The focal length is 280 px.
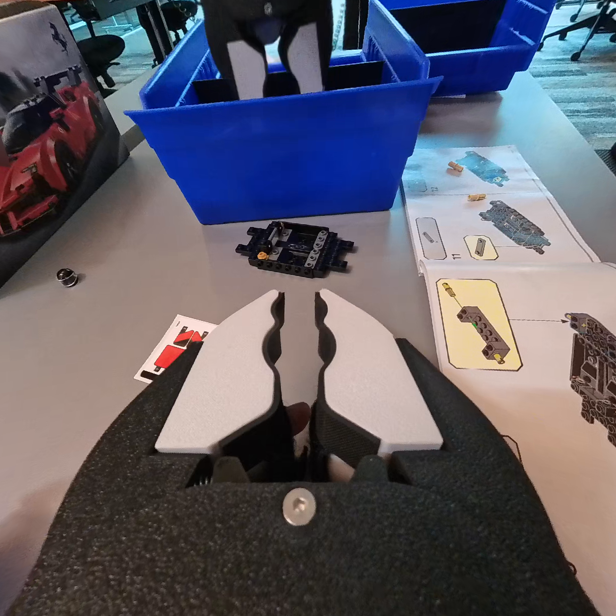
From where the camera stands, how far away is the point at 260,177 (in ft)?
0.76

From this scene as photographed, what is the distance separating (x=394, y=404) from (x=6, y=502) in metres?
0.21

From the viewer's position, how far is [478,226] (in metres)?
0.24

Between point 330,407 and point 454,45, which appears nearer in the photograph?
point 330,407

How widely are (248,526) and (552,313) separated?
0.672ft

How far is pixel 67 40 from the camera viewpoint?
282 mm

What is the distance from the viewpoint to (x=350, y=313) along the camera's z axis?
4.26 inches

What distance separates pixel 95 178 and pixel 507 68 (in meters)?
0.54

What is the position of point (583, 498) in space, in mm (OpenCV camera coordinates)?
(123, 85, 128)

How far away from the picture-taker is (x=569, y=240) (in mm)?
227

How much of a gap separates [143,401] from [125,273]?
212mm

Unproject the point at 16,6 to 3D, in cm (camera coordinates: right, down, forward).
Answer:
(-25.7, -26.5, 24.2)

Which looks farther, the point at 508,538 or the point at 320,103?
the point at 320,103

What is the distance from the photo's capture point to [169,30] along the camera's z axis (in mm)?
2693

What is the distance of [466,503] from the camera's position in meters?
0.05

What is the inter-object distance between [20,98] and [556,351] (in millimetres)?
452

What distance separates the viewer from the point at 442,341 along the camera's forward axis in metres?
0.17

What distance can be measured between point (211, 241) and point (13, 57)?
22.3 cm

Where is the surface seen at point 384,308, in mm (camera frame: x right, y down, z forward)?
(54, 1, 202)

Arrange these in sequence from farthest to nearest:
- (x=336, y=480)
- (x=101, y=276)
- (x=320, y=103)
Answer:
(x=101, y=276) → (x=320, y=103) → (x=336, y=480)

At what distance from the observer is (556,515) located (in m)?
0.12

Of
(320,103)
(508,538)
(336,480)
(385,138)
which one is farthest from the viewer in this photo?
(385,138)

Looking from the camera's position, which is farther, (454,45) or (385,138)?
(454,45)
